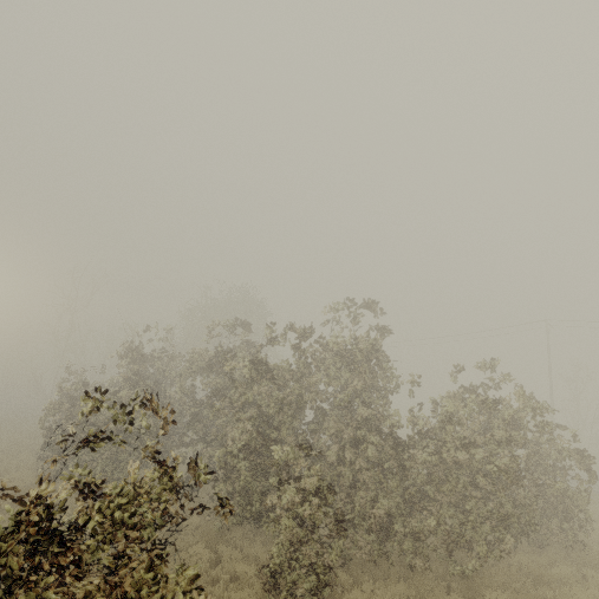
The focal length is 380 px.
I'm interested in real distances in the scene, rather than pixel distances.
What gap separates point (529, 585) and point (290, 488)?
6.97 meters

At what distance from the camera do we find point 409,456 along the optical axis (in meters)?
10.6

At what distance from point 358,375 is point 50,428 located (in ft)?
42.4

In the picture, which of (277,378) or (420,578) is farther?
(277,378)

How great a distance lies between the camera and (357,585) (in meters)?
9.31

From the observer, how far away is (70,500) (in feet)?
43.7

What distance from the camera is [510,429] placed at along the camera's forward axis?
11327 mm

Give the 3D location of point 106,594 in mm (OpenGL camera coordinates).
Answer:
(-1515, -2341, -2931)

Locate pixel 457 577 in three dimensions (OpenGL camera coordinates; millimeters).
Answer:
(4047, -7153, -9517)

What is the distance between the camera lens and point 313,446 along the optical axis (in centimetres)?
1200

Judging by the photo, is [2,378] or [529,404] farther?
[2,378]

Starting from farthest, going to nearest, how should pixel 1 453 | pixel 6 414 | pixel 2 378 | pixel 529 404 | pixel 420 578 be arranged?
1. pixel 2 378
2. pixel 6 414
3. pixel 1 453
4. pixel 529 404
5. pixel 420 578

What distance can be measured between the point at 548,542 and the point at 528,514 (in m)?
3.84

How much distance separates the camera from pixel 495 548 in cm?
924

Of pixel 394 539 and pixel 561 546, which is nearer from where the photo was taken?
pixel 394 539

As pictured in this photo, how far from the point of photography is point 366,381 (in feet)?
39.9

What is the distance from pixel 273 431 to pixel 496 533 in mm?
6091

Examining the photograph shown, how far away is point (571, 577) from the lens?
9581mm

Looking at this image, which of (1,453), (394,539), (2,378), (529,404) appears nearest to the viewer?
(394,539)

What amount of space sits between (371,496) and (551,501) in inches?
258

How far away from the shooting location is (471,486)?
10.2 m

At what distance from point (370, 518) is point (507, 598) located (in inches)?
135
